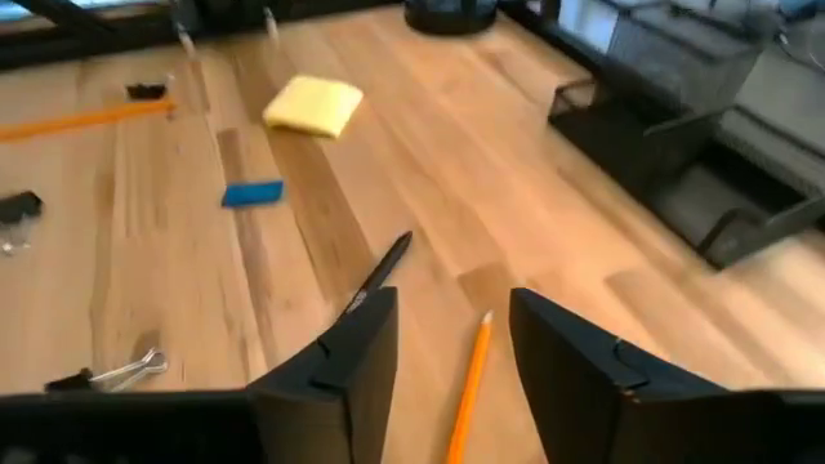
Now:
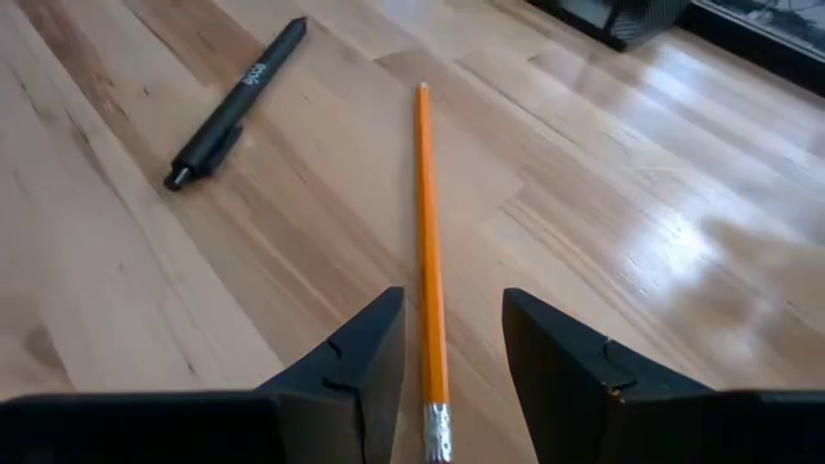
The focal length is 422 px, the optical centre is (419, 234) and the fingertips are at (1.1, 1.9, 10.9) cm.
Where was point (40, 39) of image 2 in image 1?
[239, 252]
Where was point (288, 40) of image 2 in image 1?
[391, 262]
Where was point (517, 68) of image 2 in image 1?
[590, 291]
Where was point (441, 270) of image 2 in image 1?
out of view
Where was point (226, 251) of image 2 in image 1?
out of view
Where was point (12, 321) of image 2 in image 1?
out of view
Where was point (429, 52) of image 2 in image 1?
[508, 266]
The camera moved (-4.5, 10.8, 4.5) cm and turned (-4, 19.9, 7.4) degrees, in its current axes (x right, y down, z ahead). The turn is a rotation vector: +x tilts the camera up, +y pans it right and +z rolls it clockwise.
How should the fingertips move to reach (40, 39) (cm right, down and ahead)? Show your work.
Same point in image 1: (239, 252)
Lens distortion: small
Without the rotation = (239, 252) rotated by (4, -19.9, -7.4) degrees = (30, 263)
Shift in y = 263 - 39 = 224 px
Pixels from centre = 263 - 234 = 29 px
Depth = (focal length * move down - pixels from centre * move ahead) / shift = (422 * 10.8 - 29 * 4.5) / 224 = (4557.6 - 130.5) / 224 = 4427.1 / 224 = 19.8 cm
Right of the camera: about -18.0 cm
Down from the camera: about -9.3 cm
Offset = (right, down, depth) - fingertips = (-18.0, -9.3, 19.8) - (1.1, 1.9, 10.9) = (-19.1, -11.2, 8.9) cm
Between the fingers? no
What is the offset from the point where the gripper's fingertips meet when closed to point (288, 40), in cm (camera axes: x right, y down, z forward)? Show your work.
Same point in image 1: (391, 262)
Lens distortion: small
Without the rotation = (391, 262) rotated by (4, -19.9, -7.4) degrees = (237, 247)
Shift in y = 247 - 40 = 207 px
Pixels from centre = 247 - 234 = 13 px
Depth = (focal length * move down - pixels from centre * move ahead) / shift = (422 * 10.8 - 13 * 4.5) / 207 = (4557.6 - 58.5) / 207 = 4499.1 / 207 = 21.7 cm
Right of the camera = (x - centre x) * depth / focal length = (288 - 419) * 21.7 / 422 = -6.7 cm
Down from the camera = (y - centre y) * depth / focal length = (40 - 234) * 21.7 / 422 = -10.0 cm
Offset = (right, down, depth) - fingertips = (-6.7, -10.0, 21.7) - (1.1, 1.9, 10.9) = (-7.8, -11.9, 10.8) cm
Between the fingers? no
